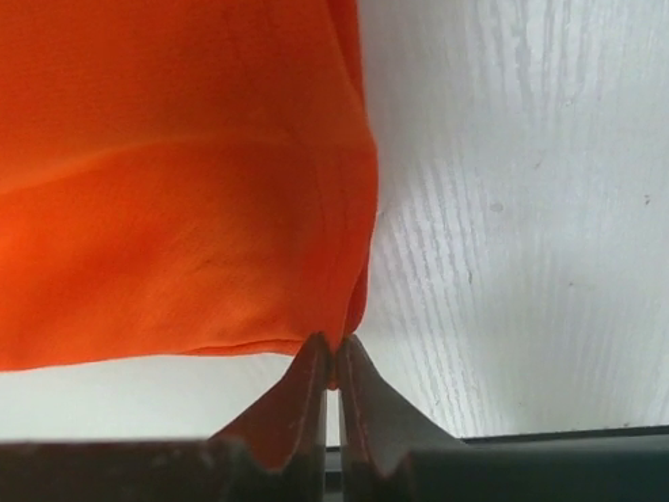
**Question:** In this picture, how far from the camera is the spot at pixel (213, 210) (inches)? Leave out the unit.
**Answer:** 5

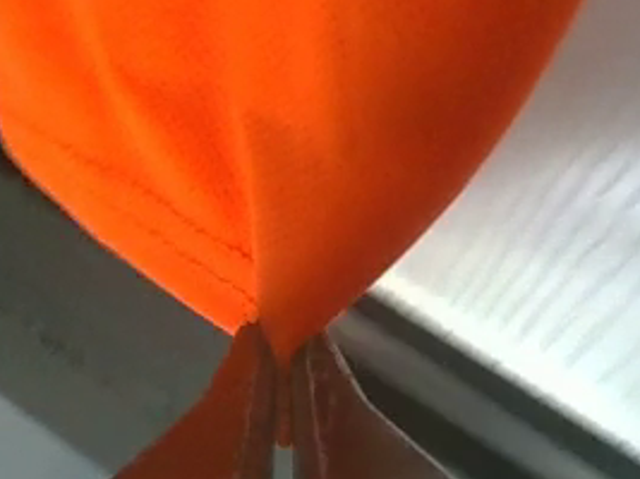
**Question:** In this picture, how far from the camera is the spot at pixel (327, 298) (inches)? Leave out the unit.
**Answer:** 5

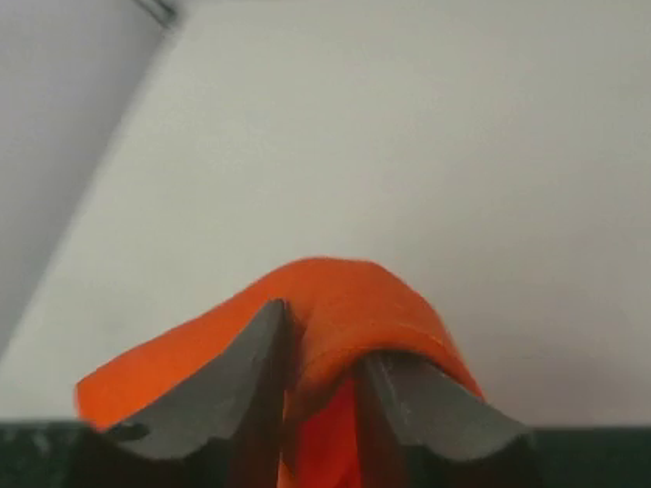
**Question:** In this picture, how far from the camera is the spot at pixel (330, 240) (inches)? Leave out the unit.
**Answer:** 21

